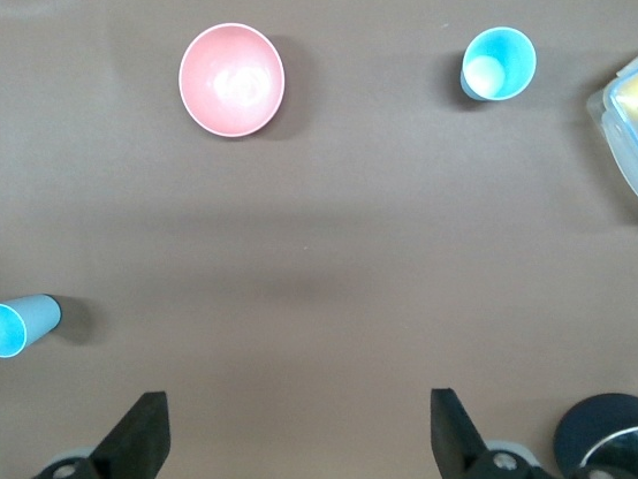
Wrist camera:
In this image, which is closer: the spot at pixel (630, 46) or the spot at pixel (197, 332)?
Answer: the spot at pixel (630, 46)
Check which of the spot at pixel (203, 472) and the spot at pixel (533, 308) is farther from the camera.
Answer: the spot at pixel (203, 472)
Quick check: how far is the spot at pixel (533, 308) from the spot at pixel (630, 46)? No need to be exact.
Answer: about 35 cm
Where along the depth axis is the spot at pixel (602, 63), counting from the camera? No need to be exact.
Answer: about 54 cm
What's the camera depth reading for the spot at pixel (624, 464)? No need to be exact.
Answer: about 57 cm
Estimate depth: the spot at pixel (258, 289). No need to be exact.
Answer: about 65 cm
